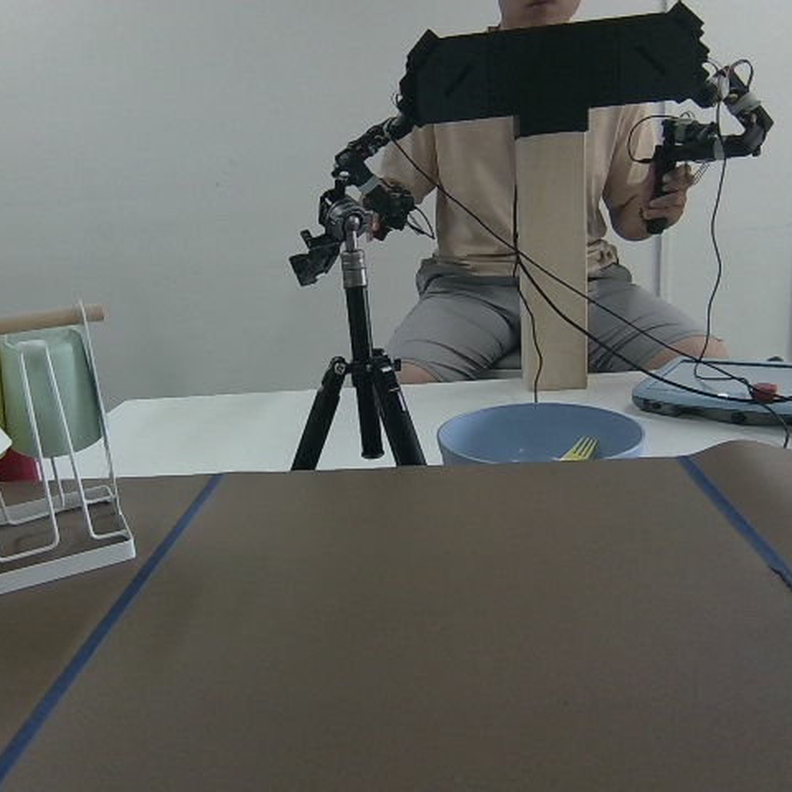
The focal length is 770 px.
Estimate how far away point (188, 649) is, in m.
0.430
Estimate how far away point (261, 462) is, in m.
1.018
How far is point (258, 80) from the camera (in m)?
2.386
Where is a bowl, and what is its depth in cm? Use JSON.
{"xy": [512, 433], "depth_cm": 82.9}
